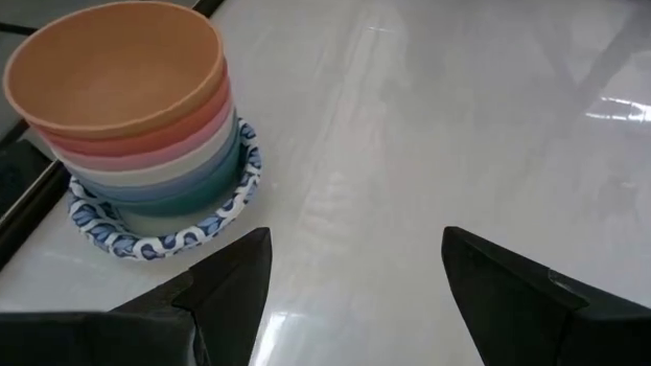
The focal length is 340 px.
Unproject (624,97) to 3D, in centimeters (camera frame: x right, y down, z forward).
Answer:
(42.4, -12.1, 47.7)

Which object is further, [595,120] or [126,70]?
[595,120]

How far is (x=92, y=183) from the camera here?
0.28m

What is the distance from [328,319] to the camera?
1.024ft

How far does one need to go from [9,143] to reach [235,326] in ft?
1.68

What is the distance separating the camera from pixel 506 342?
74 millimetres

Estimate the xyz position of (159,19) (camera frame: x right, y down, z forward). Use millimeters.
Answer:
(-149, -147, 302)

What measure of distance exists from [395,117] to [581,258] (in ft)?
0.86

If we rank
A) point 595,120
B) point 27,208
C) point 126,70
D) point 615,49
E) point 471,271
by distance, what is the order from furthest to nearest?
point 615,49
point 595,120
point 27,208
point 126,70
point 471,271

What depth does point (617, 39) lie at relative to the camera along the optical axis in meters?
0.55

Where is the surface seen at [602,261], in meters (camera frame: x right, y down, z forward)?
(0.285, 0.081, 0.343)

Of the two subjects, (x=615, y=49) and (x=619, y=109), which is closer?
(x=619, y=109)

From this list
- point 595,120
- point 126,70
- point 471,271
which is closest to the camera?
point 471,271

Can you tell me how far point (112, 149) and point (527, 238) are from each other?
0.39 m

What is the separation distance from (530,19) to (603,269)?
452mm

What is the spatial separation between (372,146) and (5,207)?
420mm

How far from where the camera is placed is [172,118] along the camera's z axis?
0.794ft

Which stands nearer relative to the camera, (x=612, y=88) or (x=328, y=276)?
(x=328, y=276)

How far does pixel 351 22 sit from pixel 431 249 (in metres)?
0.42

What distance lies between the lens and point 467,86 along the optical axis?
19.35 inches

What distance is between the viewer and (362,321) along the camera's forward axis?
1.020ft

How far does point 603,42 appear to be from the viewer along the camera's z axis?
548 mm

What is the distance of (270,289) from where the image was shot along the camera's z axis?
0.33 metres
